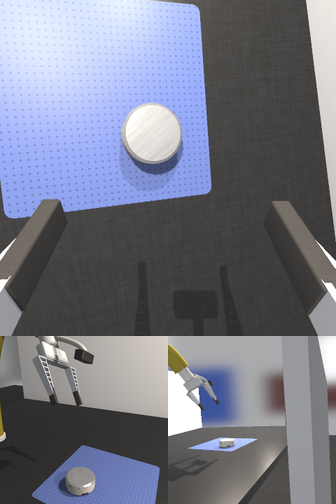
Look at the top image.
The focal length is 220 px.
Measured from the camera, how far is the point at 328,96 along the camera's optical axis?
1.908 ft

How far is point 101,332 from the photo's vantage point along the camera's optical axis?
1.081 ft

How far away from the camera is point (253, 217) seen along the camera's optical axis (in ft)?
1.289

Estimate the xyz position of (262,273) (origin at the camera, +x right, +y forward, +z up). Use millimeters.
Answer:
(170, 402, -190)

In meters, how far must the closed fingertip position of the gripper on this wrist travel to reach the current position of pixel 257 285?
0.379

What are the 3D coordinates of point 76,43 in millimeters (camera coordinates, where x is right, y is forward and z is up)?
(-128, 306, 174)

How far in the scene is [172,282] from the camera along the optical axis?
0.357 metres

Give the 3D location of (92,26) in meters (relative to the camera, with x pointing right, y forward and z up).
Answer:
(-0.107, 0.311, 0.201)

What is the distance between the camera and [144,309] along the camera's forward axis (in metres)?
0.346

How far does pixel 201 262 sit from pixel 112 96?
11.78 inches

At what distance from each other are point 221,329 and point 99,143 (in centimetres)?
37.5

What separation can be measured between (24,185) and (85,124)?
0.382 ft

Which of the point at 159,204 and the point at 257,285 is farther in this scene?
the point at 257,285

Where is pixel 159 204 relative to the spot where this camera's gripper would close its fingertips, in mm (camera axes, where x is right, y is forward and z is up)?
(-12, 232, -34)

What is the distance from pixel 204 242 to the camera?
369mm

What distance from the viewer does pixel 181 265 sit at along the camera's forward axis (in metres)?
0.360

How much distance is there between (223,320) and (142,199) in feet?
0.846

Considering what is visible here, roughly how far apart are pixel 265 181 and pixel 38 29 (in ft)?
1.376

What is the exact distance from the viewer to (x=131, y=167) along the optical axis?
0.333 m

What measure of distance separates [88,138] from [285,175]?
0.345m

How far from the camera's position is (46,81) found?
0.297m
